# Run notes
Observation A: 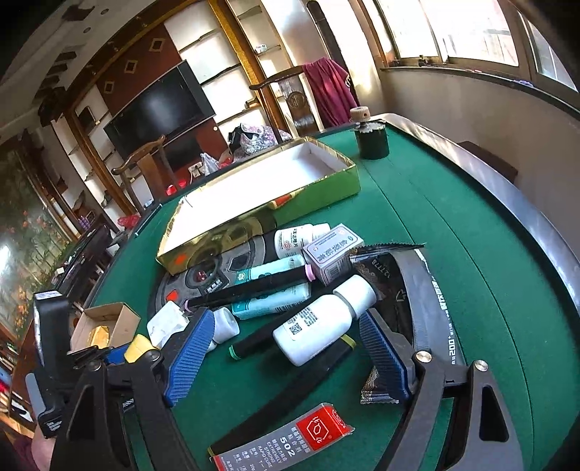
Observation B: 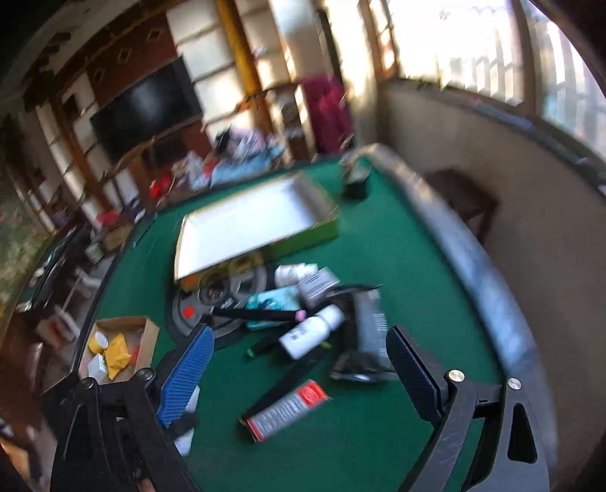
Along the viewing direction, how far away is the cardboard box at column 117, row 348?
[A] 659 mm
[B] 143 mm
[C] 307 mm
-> [C]
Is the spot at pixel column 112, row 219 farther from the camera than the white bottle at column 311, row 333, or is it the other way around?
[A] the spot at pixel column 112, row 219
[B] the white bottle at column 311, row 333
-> [A]
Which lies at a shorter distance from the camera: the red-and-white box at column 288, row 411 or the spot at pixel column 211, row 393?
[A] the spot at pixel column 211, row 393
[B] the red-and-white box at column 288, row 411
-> [B]
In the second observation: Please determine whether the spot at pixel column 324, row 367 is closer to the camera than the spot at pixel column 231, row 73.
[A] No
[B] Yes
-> [B]
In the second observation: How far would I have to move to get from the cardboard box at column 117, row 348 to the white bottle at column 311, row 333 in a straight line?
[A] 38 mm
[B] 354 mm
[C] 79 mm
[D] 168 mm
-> [B]
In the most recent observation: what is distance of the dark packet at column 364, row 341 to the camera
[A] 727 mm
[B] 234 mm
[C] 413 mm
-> [B]
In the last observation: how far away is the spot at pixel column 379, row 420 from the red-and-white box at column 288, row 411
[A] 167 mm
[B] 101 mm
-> [B]
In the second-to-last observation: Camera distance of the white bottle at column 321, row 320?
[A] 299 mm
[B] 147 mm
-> [B]
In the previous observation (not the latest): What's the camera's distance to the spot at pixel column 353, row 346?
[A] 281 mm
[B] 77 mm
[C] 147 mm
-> [C]
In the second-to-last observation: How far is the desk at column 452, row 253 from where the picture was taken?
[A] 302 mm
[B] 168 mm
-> [B]
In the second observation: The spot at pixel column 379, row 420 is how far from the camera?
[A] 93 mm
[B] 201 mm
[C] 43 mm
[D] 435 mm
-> [B]
